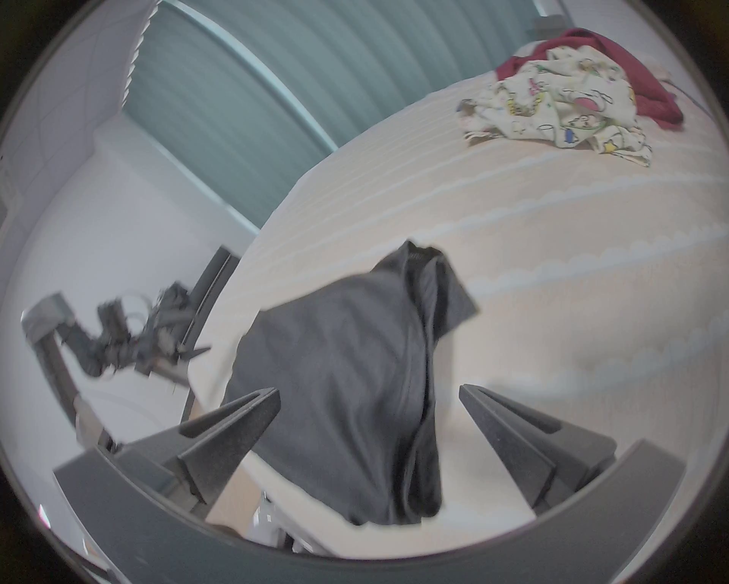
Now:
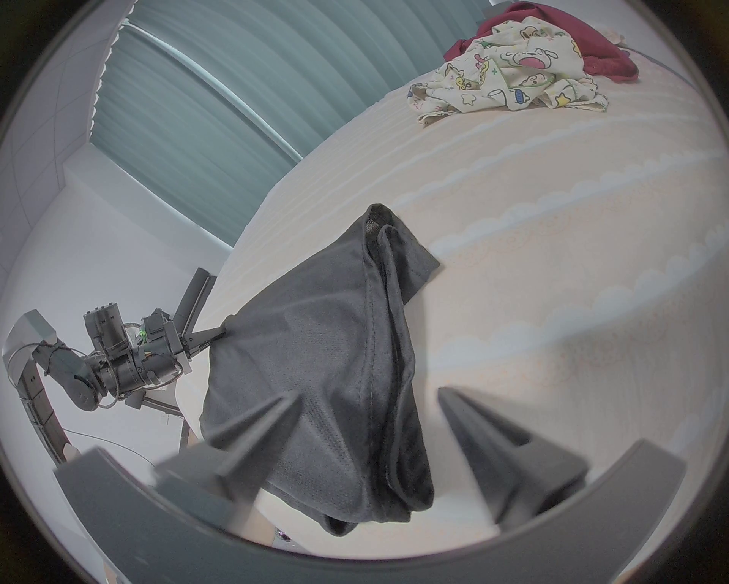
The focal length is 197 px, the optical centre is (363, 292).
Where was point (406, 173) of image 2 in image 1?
[448, 198]
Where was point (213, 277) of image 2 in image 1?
[235, 258]
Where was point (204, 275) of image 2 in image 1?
[225, 254]
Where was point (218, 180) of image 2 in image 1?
[249, 161]
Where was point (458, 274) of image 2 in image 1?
[486, 320]
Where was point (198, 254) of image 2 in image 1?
[222, 232]
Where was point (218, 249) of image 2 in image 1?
[244, 230]
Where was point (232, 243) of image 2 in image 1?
[259, 226]
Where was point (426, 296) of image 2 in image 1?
[456, 336]
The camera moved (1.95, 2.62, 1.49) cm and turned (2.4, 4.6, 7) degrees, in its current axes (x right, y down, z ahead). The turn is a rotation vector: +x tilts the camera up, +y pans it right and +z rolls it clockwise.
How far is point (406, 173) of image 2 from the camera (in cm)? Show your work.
In image 1: (448, 198)
Lens distortion: too large to triangulate
Depth by eye ≈ 21.0 cm
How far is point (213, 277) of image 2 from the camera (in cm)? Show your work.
In image 1: (235, 258)
Lens distortion: too large to triangulate
Depth by eye ≈ 196.4 cm
